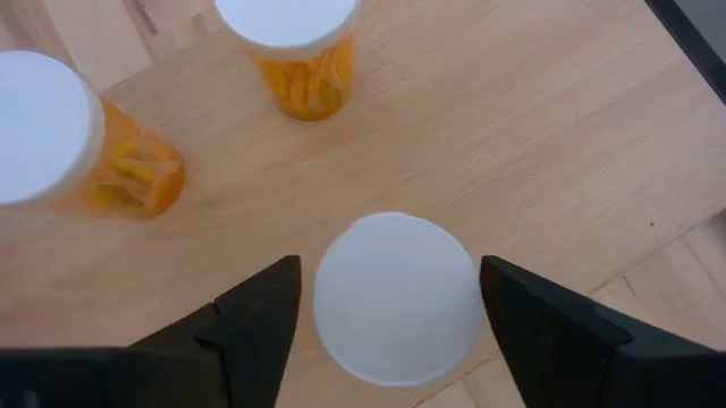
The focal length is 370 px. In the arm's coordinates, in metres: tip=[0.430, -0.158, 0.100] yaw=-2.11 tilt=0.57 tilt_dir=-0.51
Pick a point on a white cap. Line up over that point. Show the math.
White cap: pixel (397, 298)
Spot straight below the gripper: (396, 268)
Gap right in the picture ≈ 0.000 m
Gap up in the picture ≈ -0.007 m
Picture right, in the arm's axes = (cos(yaw), sin(yaw)) = (cos(-2.11), sin(-2.11)) = (-0.513, -0.858)
Picture up, in the arm's axes = (-sin(yaw), cos(yaw)) = (0.858, -0.513)
Move = gap right · picture right + gap up · picture up = 0.000 · (-0.513, -0.858) + (-0.007) · (0.858, -0.513) = (-0.006, 0.004) m
New position = tip + move = (0.430, -0.158) + (-0.006, 0.004) = (0.424, -0.154) m
Length of the move = √((-0.006)² + 0.004²) = 0.007 m
Already lined up (within 0.02 m)? 0.007 < 0.02, so yes
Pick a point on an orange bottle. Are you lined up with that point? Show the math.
Orange bottle: pixel (86, 163)
Spot straight below the gripper: (396, 268)
Gap right in the picture ≈ -0.090 m
Gap up in the picture ≈ 0.030 m
Picture right, in the arm's axes = (cos(yaw), sin(yaw)) = (cos(-2.11), sin(-2.11)) = (-0.513, -0.858)
Picture up, in the arm's axes = (-sin(yaw), cos(yaw)) = (0.858, -0.513)
Move = gap right · picture right + gap up · picture up = -0.090 · (-0.513, -0.858) + 0.030 · (0.858, -0.513) = (0.072, 0.062) m
New position = tip + move = (0.430, -0.158) + (0.072, 0.062) = (0.502, -0.096) m
Length of the move = √(0.072² + 0.062²) = 0.095 m
Lined up (within 0.02 m)? 0.095 ≥ 0.02, so no
